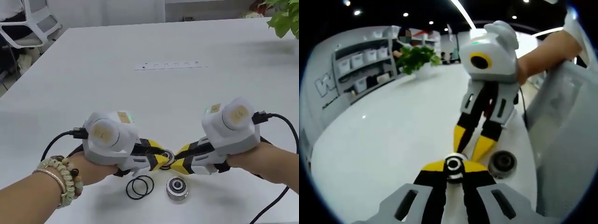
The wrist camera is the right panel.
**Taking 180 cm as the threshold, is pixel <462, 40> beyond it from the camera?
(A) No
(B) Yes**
B

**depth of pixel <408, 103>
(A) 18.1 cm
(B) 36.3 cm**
B

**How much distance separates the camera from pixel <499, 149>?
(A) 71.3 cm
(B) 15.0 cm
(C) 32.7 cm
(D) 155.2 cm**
B

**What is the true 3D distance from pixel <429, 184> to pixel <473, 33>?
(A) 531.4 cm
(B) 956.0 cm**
A

